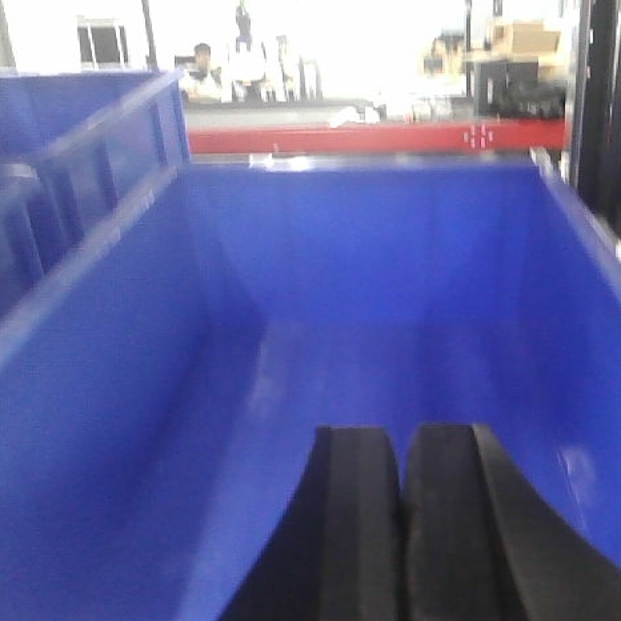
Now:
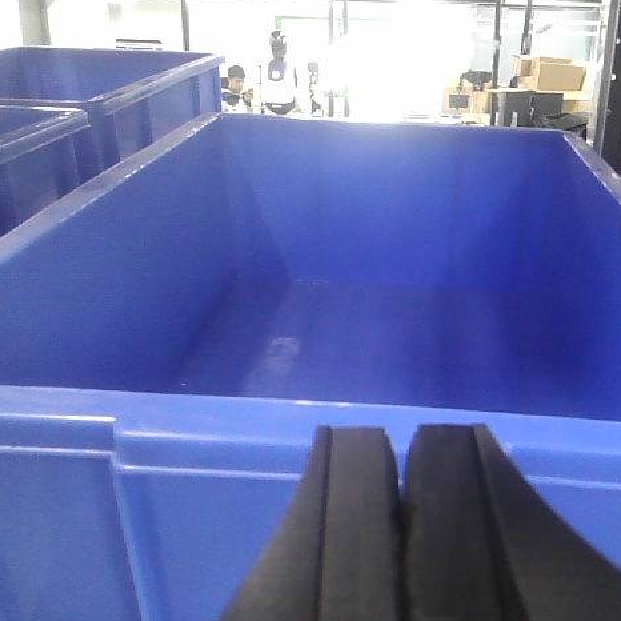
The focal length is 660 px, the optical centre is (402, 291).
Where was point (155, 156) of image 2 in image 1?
[110, 240]
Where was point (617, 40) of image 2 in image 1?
[591, 36]
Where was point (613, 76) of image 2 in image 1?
[588, 72]
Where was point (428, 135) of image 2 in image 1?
[399, 173]
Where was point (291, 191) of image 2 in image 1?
[260, 238]
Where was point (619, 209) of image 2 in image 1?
[599, 275]
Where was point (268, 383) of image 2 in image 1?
[250, 459]
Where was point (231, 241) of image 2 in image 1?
[202, 294]
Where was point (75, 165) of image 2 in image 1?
[32, 235]
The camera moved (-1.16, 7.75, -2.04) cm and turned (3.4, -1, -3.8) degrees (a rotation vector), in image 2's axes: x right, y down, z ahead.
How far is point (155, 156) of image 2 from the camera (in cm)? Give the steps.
Same point in image 1: (110, 240)
Lens distortion: small
With the camera's turn undone = (110, 240) rotated by (-3.4, 1, 3.8) degrees = (127, 261)
Parallax in y = 261 - 156 = 105 px
Pixels from centre = 261 - 291 = -30 px
Depth = (focal length · move down - pixels from centre · move ahead) / parallax = (660 · 7.75 - (-30) · (-2.04)) / 105 = (5115 - 61.2) / 105 = 5053.8 / 105 = 48.1 cm
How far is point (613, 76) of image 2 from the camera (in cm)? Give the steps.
Same point in image 1: (588, 72)
Lens distortion: small
With the camera's turn undone = (588, 72) rotated by (-3.4, 1, 3.8) degrees = (610, 127)
Parallax in y = 127 - 76 = 51 px
Pixels from centre = 127 - 291 = -164 px
Depth = (focal length · move down - pixels from centre · move ahead) / parallax = (660 · 7.75 - (-164) · (-2.04)) / 51 = (5115 - 334.56) / 51 = 4780.44 / 51 = 93.7 cm
